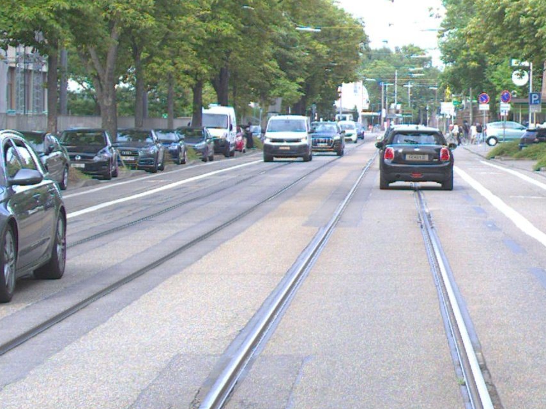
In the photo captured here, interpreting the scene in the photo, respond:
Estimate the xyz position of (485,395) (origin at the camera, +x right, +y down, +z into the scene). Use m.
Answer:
(1.19, 1.06, 12.23)

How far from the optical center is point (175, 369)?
13.4m

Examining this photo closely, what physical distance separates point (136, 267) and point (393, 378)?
406 inches

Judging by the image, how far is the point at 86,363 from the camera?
45.1 ft

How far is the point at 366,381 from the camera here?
12.9 m

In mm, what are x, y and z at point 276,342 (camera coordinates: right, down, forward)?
(21, 967, 15423)

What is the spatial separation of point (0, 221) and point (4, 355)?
4.16m

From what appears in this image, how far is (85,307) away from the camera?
707 inches

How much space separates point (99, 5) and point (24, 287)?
38055 millimetres

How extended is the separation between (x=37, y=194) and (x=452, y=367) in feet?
21.7

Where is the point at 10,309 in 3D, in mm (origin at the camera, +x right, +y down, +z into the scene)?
(-2117, 842, 17846)

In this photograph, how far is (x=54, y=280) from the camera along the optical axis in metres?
21.0

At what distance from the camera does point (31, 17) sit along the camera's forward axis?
55.5m

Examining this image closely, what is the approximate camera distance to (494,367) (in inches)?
546

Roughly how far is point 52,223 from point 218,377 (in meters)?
6.63

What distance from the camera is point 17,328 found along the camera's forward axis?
16.2 m

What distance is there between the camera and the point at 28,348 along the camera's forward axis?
1509cm
